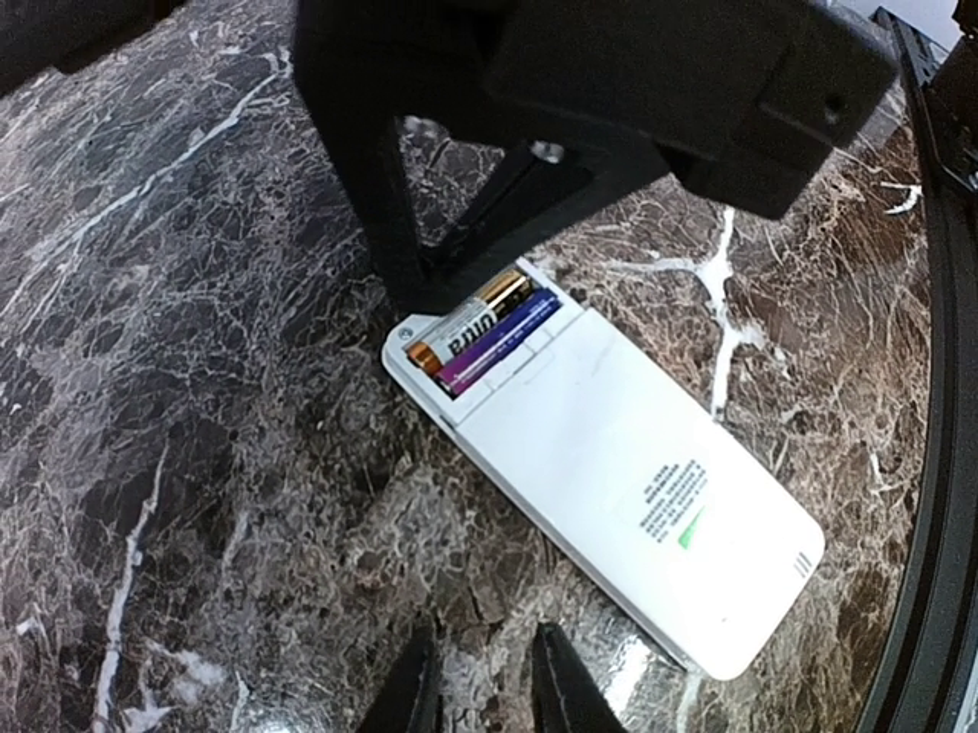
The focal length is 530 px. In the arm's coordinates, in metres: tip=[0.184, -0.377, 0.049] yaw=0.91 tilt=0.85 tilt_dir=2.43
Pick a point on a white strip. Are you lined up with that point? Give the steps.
White strip: pixel (113, 625)
Where the gripper would land, going straight down: (479, 633)
Error right in the picture ≈ -0.112 m
Error up in the picture ≈ -0.009 m
Picture right, in the arm's axes = (cos(yaw), sin(yaw)) = (cos(0.91), sin(0.91)) = (0.614, 0.790)
Picture up, in the arm's axes = (-sin(yaw), cos(yaw)) = (-0.790, 0.614)
Move = error right × picture right + error up × picture up = -0.112 × (0.614, 0.790) + (-0.009) × (-0.790, 0.614) = (-0.062, -0.094) m
New position = tip + move = (0.184, -0.377) + (-0.062, -0.094) = (0.122, -0.471) m
Distance to move = √((-0.062)² + (-0.094)²) = 0.113 m
Lined up (within 0.02 m)? 0.113 ≥ 0.02, so no
